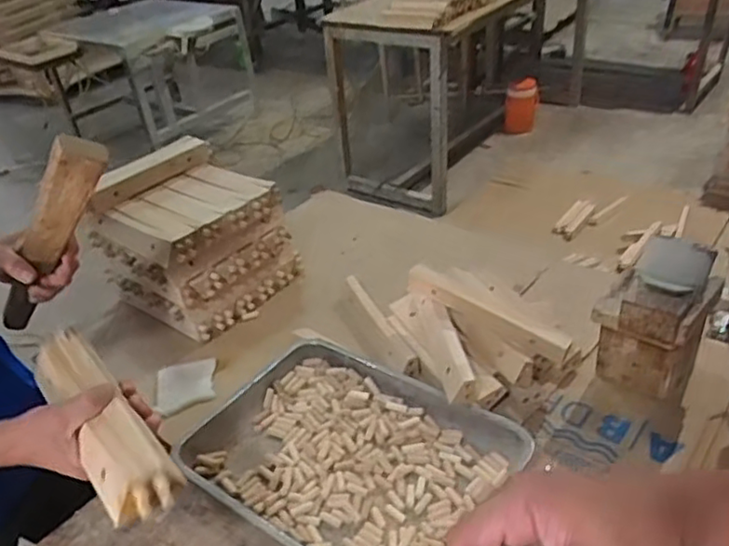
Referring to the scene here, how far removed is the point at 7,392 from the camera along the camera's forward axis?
0.801 m

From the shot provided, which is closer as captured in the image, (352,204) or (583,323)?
(583,323)

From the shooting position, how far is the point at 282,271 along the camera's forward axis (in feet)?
3.868

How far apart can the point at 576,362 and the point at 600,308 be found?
0.121 m

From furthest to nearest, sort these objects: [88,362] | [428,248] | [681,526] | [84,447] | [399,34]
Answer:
[399,34] > [428,248] > [88,362] > [84,447] > [681,526]

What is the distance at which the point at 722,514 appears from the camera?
33.5 cm

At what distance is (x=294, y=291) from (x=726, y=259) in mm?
1691

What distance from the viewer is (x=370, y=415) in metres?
0.874

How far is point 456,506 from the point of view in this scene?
2.458 feet

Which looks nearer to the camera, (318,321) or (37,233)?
(37,233)

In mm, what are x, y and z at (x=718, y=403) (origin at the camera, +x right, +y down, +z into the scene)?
(492, 181, 891)

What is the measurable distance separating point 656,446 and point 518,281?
382 mm

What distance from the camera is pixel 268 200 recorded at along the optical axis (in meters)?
1.095

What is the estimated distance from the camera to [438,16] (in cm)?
230.8

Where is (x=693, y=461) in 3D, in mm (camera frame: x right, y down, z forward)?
(413, 238, 804)

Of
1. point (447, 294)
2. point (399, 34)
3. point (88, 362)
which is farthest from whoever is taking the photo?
point (399, 34)

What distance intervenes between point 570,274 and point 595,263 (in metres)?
1.369

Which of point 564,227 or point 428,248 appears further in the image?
point 564,227

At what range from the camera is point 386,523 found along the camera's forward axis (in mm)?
743

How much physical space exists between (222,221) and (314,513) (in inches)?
19.29

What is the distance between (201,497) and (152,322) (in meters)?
0.426

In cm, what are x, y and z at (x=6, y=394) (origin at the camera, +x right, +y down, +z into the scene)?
(-45.2, 15.4, 79.8)

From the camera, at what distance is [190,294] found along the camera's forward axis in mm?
1028
